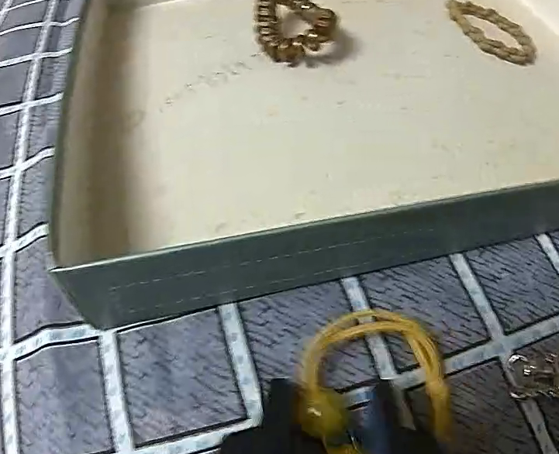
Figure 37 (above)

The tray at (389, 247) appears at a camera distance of 14 centimetres.
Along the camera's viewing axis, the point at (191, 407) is 12 centimetres out.
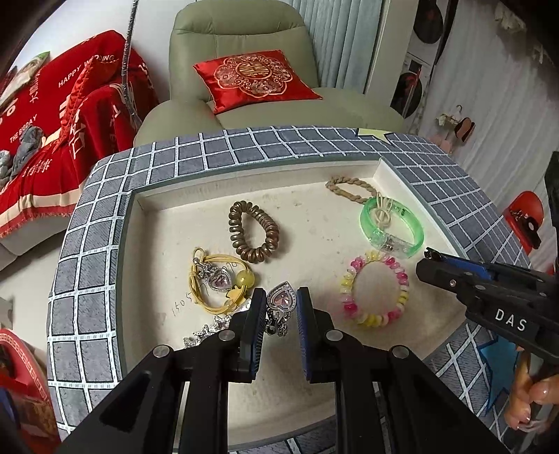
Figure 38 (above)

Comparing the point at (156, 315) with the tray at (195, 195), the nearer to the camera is the point at (156, 315).
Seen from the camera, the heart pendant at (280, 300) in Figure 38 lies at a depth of 13 centimetres.
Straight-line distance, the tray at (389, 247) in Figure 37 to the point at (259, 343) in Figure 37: 5 centimetres.
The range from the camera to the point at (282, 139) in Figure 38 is 31 centimetres.
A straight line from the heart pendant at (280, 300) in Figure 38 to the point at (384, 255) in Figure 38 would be 11 centimetres long.
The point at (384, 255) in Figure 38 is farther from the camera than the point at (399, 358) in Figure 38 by 12 centimetres.
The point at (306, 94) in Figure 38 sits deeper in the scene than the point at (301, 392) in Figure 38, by 58 centimetres.
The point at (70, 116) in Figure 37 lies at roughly 15 centimetres from the camera.
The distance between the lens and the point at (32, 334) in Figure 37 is 14 centimetres.
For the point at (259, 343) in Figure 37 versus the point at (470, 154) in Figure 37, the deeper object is the point at (470, 154) in Figure 37.
